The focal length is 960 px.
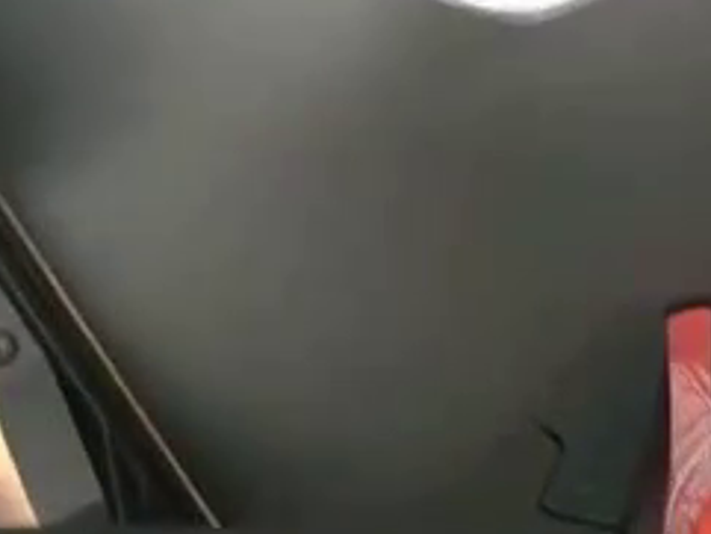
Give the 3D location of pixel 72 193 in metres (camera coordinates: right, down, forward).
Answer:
(-0.082, -0.023, 0.313)

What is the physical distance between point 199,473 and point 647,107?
184 mm

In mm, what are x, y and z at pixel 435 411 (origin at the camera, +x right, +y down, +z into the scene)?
(27, 47, 322)

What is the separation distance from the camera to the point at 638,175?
297 mm

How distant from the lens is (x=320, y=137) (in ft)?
0.99

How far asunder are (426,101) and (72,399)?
5.18 inches

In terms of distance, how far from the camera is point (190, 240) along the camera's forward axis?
1.030ft

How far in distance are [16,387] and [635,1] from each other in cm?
21.1

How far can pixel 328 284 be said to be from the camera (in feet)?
1.03

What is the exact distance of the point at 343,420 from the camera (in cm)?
32.5

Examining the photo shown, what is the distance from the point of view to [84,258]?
0.32 m

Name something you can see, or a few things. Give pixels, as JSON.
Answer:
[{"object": "red can", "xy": [682, 514]}]

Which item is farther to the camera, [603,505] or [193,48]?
[193,48]

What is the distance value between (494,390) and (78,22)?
169 millimetres

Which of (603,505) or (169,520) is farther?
(169,520)

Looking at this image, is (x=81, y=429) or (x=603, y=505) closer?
(x=603, y=505)

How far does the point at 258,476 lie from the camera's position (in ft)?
1.09

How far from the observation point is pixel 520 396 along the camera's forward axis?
0.32m
